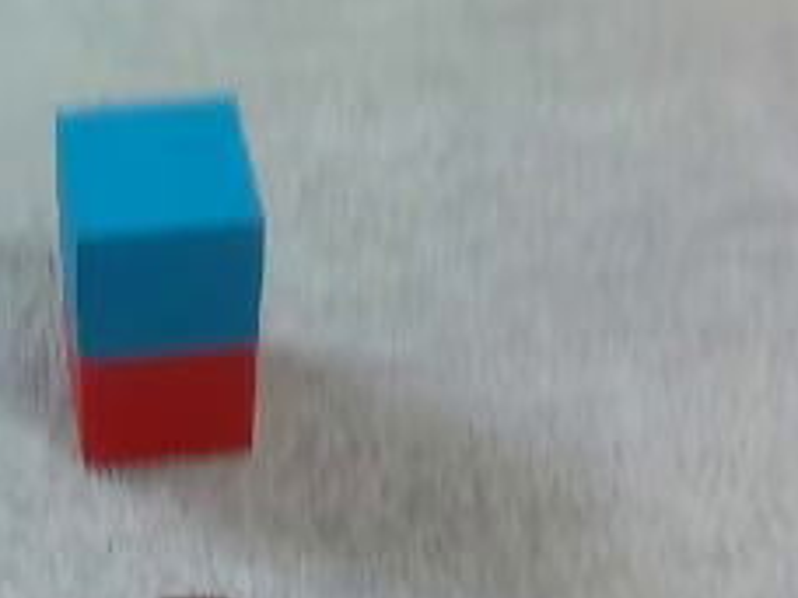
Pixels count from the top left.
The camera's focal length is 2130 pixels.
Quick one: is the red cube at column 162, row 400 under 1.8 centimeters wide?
no

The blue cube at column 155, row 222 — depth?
42.2 centimeters

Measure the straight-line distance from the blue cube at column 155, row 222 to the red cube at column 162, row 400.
5.4 centimeters

